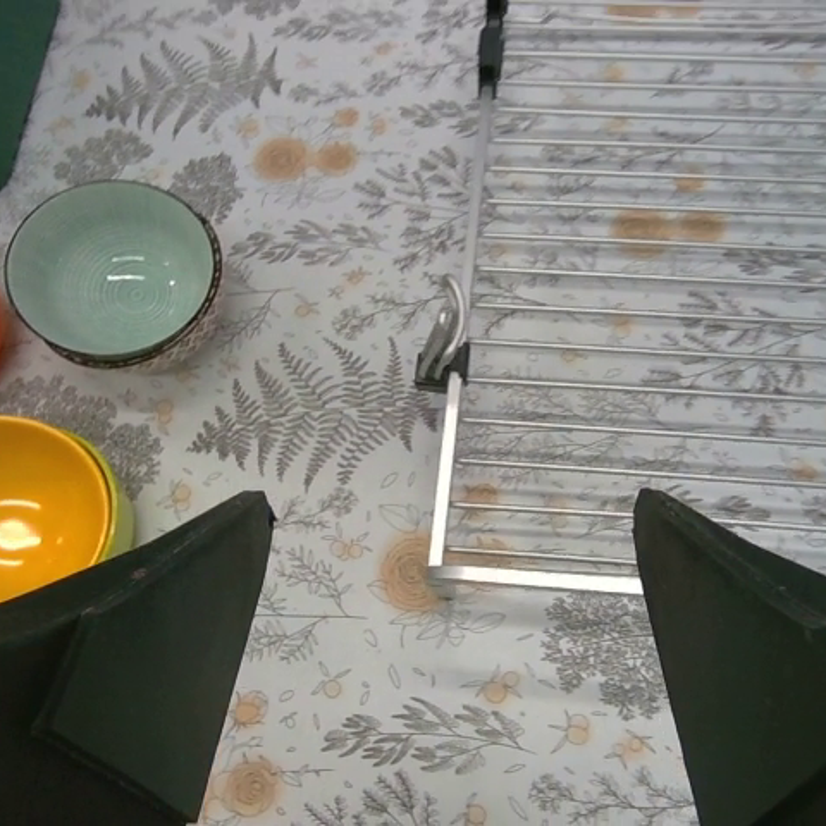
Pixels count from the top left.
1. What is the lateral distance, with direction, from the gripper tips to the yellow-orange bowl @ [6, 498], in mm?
257 mm left
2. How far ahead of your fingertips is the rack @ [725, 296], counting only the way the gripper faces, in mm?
roughly 256 mm
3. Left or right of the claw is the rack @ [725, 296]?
right
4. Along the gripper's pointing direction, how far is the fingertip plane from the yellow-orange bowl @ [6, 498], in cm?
roughly 13.0 cm
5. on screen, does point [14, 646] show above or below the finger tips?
below
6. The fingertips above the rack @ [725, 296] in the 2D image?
no
